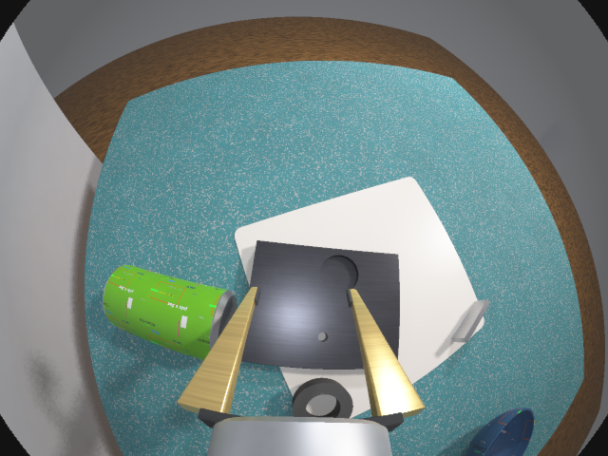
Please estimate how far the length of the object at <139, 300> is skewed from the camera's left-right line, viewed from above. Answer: 7 degrees
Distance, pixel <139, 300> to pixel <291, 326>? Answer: 14cm
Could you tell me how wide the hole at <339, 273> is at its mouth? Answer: 4cm
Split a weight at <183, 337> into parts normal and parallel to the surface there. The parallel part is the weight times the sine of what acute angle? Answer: 25 degrees
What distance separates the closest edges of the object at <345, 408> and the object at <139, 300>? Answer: 7cm
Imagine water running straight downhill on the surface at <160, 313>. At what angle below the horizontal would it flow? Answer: 0 degrees
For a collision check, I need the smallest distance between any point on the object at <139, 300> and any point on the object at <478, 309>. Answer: 25cm
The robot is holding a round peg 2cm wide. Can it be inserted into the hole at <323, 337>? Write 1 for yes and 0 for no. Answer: 0
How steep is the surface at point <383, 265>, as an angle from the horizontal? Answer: 0 degrees
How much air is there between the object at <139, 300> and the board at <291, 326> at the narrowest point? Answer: 1cm
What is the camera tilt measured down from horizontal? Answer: 66 degrees
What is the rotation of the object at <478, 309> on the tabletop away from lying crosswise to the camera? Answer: 39 degrees
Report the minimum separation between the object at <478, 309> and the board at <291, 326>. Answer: 8cm
